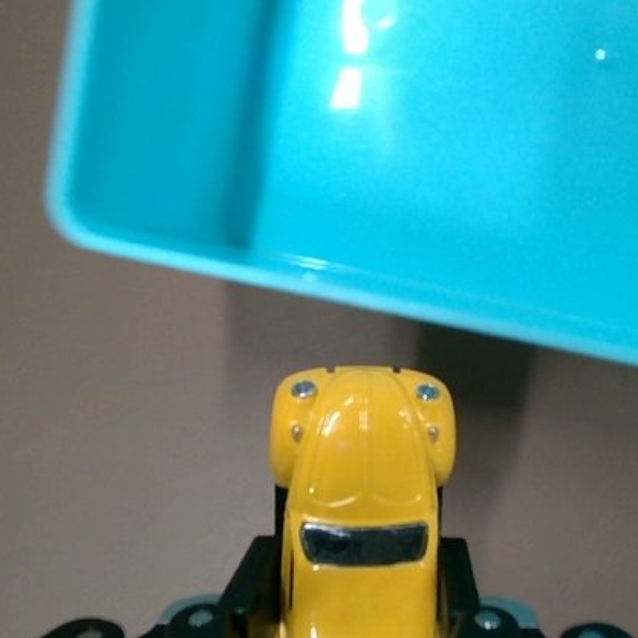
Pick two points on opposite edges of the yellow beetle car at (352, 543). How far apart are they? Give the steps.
Actual size ≈ 3.6 cm
Endpoints: (283, 543), (438, 543)
Size in pixels = 438 - 283 = 155 px
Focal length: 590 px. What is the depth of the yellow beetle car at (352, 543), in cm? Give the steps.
Depth = focal length × actual size / size in pixels = 590 × 3.6 / 155 = 13.7 cm
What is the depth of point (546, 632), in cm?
27.2
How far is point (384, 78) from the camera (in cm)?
25.6
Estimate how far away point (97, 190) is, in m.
0.176
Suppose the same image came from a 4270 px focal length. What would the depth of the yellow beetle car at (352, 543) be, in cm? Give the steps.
Depth = focal length × actual size / size in pixels = 4270 × 3.6 / 155 = 99.2 cm
